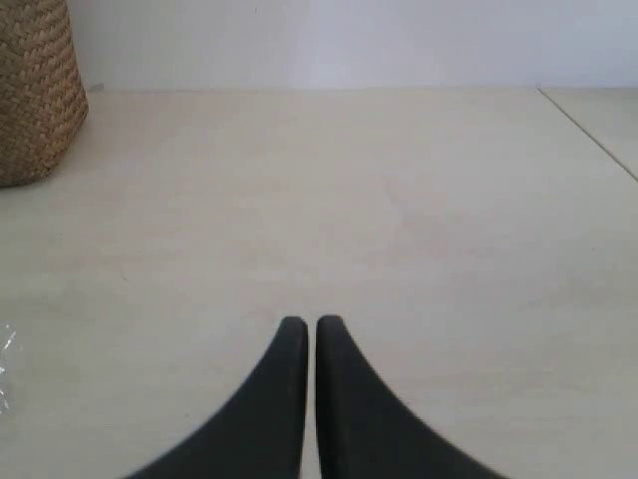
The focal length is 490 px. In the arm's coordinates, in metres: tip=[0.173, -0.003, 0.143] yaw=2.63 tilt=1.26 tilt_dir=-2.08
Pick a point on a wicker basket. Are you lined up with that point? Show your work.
Wicker basket: pixel (43, 97)
Going straight down, the gripper lands: below the image
Offset right in the image ≈ -0.242 m
Offset up in the image ≈ 0.343 m
Image right, in the arm's axes = (cos(yaw), sin(yaw)) = (cos(2.63), sin(2.63)) = (-0.872, 0.490)
Image up, in the arm's axes = (-sin(yaw), cos(yaw)) = (-0.490, -0.872)
Move = offset right * image right + offset up * image up = -0.242 * (-0.872, 0.490) + 0.343 * (-0.490, -0.872) = (0.043, -0.418) m
Target = tip + move = (0.173, -0.003) + (0.043, -0.418) = (0.216, -0.421) m
Distance to move = sqrt(0.043^2 + (-0.418)^2) = 0.420 m
Lined up (within 0.02 m)? 0.420 >= 0.02, so no
